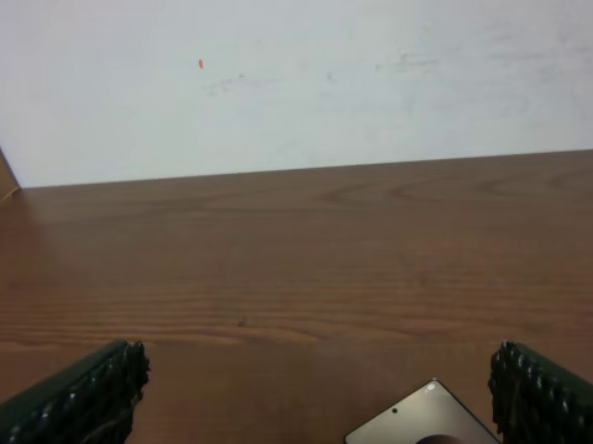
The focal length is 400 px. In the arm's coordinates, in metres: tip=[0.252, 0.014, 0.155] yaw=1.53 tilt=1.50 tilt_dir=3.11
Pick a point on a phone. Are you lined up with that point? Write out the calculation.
Phone: at (430, 418)
Going straight down, the gripper lands: below the picture
Error right in the picture ≈ 0.056 m
Error up in the picture ≈ 0.085 m
Picture right, in the arm's axes = (cos(yaw), sin(yaw)) = (cos(1.53), sin(1.53)) = (0.041, 0.999)
Picture up, in the arm's axes = (-sin(yaw), cos(yaw)) = (-0.999, 0.041)
Move = error right × picture right + error up × picture up = 0.056 × (0.041, 0.999) + 0.085 × (-0.999, 0.041) = (-0.083, 0.059) m
New position = tip + move = (0.252, 0.014) + (-0.083, 0.059) = (0.169, 0.073) m
Length of the move = √((-0.083)² + 0.059²) = 0.102 m
Lined up (within 0.02 m)? 0.102 ≥ 0.02, so no
